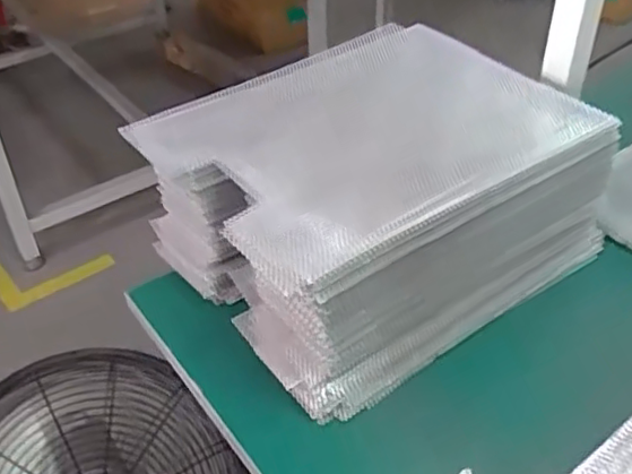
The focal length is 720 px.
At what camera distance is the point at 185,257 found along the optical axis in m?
0.640

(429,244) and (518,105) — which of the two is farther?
(518,105)

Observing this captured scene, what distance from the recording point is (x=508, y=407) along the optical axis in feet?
2.132

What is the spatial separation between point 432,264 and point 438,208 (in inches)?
1.75

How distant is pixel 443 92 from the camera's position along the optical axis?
2.091 ft

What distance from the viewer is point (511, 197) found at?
560 mm

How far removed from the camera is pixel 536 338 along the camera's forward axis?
0.659m

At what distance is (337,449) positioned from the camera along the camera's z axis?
0.665 metres

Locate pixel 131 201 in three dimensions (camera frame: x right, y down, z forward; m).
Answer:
(-0.454, -0.086, 1.752)

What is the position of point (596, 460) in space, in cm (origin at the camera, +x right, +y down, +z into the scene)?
(19.7, 15.8, 51.0)

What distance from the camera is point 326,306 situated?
48.2 centimetres

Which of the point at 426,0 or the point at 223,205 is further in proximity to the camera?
the point at 426,0

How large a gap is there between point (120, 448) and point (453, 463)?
0.554 metres

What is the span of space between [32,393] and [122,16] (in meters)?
2.074

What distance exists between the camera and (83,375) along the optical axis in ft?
3.334

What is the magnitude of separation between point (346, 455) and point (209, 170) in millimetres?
296

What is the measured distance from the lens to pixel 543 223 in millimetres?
623

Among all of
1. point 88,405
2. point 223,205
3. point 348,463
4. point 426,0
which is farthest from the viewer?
point 426,0

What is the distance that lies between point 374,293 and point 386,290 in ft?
0.036

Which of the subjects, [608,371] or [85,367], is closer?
[608,371]

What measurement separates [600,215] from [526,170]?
17.6 cm

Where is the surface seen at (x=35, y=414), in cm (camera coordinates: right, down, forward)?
(-39.5, 25.0, 100.2)

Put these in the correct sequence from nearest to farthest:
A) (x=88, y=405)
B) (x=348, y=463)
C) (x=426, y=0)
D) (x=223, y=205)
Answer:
(x=223, y=205)
(x=348, y=463)
(x=88, y=405)
(x=426, y=0)
